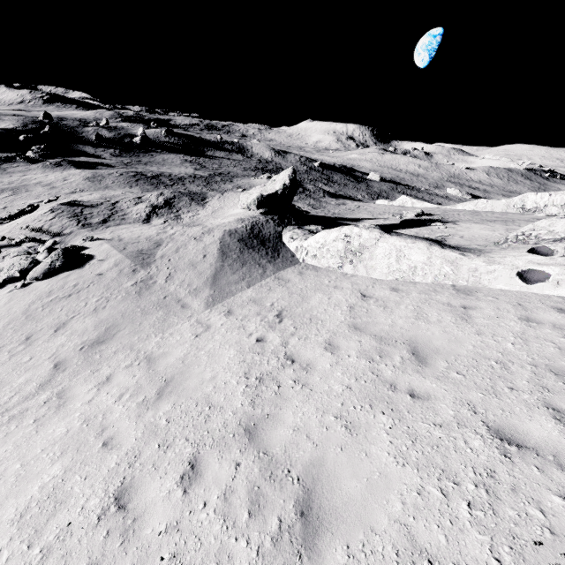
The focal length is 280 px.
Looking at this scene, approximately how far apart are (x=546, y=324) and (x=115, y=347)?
11.9m

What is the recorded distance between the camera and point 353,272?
12.1 metres

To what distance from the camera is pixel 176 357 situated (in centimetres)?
801

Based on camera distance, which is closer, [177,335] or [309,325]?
[309,325]

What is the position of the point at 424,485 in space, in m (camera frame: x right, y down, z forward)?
(1.96, 2.80, 3.90)

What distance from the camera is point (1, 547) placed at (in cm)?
407

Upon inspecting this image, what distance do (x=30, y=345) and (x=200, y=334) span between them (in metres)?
5.68

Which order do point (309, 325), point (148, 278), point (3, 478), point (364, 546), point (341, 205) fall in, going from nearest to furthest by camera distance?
point (364, 546) < point (3, 478) < point (309, 325) < point (148, 278) < point (341, 205)

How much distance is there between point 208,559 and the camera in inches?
139

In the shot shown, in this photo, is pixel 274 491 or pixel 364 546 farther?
pixel 274 491

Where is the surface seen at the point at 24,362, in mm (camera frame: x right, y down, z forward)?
(-7834, 2424, 8570)

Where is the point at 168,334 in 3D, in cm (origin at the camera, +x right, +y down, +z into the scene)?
(-383, 173, 945)

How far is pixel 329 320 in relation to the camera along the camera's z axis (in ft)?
28.5

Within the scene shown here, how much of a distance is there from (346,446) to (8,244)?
22.0m

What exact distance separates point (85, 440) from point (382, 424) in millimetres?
5806

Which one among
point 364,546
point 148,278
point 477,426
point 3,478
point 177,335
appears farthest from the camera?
point 148,278

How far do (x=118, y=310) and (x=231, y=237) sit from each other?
21.4 feet

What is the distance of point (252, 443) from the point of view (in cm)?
500

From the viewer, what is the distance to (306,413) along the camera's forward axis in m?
5.43

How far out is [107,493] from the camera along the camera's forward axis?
457 cm

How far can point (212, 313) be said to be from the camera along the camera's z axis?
409 inches

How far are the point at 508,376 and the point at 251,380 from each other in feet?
17.2

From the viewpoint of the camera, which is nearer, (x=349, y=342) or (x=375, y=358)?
(x=375, y=358)
